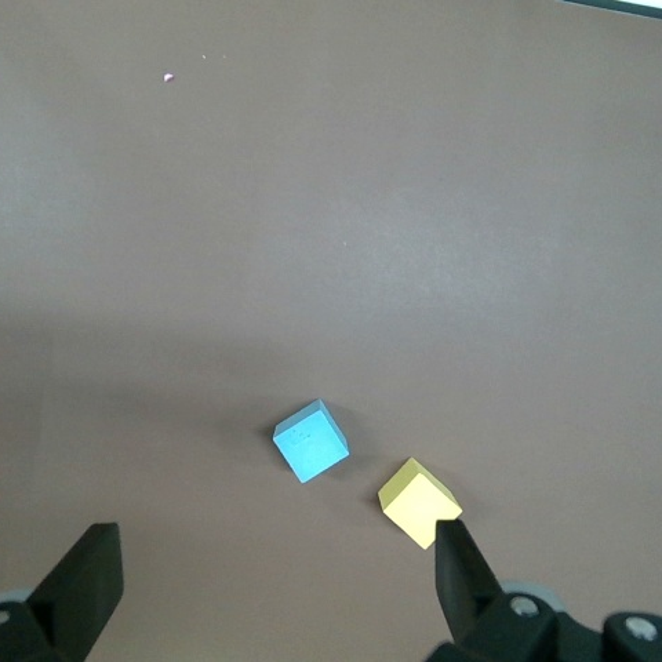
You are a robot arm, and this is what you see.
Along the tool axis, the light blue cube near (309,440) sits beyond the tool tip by 39.5 cm.
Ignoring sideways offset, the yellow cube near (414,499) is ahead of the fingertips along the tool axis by 38.5 cm.
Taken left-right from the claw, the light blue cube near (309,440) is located 0.9 cm to the right.
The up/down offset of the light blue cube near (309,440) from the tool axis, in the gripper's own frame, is 10.1 cm down.
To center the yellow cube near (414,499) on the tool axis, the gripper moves 12.0 cm to the right and 16.3 cm down.
